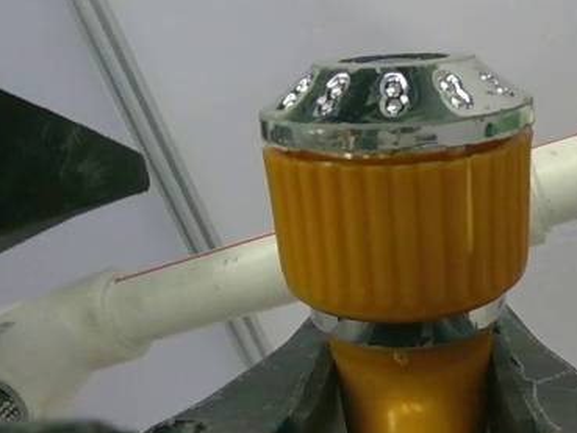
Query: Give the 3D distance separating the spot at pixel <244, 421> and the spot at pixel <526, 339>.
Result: roughly 49 millimetres
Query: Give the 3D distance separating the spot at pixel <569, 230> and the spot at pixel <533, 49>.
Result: roughly 154 millimetres
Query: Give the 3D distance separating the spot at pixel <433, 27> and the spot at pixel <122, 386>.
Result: roughly 515 millimetres
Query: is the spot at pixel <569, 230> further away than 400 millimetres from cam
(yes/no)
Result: Yes.
